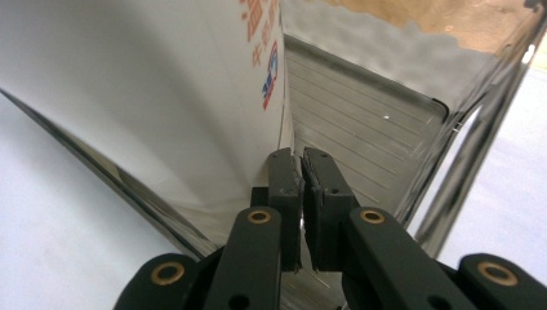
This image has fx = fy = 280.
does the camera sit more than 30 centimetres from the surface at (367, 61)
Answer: no
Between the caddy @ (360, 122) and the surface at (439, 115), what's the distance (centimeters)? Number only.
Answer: 4.7
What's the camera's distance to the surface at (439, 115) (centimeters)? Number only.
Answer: 17.1
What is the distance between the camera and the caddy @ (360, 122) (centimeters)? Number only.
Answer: 17.5
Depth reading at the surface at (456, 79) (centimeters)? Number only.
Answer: 15.6
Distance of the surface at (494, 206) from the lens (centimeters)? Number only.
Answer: 14.6
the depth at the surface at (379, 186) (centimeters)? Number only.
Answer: 15.6
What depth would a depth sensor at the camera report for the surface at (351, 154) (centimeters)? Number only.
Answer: 16.6
